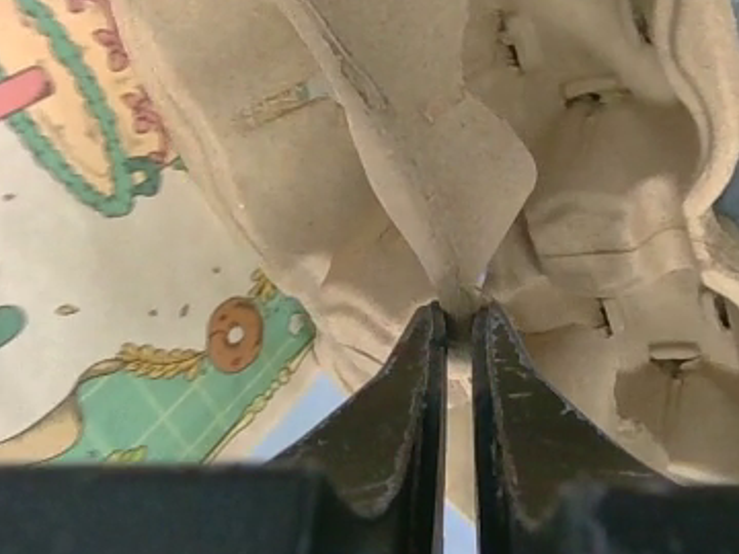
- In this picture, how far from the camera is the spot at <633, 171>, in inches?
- roughly 8.7 inches
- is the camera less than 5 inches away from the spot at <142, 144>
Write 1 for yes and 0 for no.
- 0
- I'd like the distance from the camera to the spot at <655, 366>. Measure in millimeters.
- roughly 294 millimeters
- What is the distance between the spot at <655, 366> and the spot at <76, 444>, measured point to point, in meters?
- roughly 0.203 meters
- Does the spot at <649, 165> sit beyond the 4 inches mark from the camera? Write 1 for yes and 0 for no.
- 1
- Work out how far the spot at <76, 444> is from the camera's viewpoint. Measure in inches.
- roughly 7.1 inches
